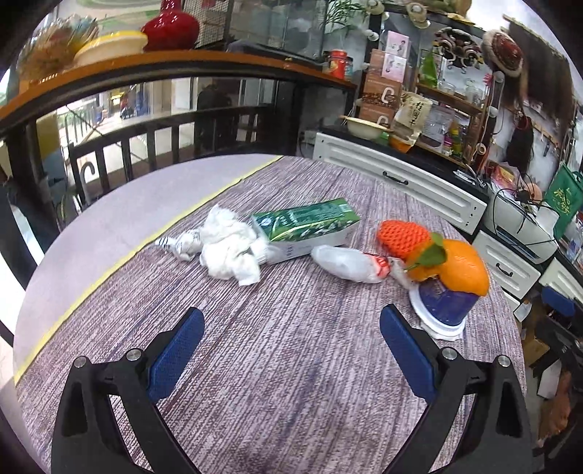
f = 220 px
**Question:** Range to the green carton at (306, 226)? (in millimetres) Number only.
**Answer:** 240

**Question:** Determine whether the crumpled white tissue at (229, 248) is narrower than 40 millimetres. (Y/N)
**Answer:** N.

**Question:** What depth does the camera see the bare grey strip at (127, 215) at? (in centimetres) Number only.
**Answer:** 29.8

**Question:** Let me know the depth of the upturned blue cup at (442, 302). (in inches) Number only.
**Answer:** 7.5

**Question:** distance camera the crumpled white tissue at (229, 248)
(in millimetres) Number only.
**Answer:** 215

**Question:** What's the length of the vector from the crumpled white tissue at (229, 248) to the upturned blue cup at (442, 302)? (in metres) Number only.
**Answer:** 0.228

